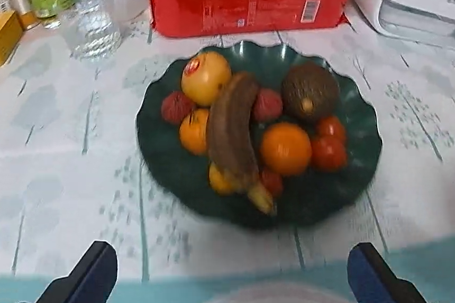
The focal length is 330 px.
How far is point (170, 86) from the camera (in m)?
0.342
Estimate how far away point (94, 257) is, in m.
0.100
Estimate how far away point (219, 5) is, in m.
0.383
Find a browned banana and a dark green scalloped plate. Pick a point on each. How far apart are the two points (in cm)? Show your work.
Browned banana: pixel (233, 129), depth ≈ 25.1 cm
Dark green scalloped plate: pixel (363, 140), depth ≈ 30.5 cm
Gap in the image plane ≈ 13.0 cm
Depth gap = 30.5 - 25.1 = 5.4 cm
Distance = √(gap in the image plane² + depth gap²) = √(13.0² + 5.4²) = 14.1 cm
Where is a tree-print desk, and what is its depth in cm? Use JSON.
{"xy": [416, 129], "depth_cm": 34.3}
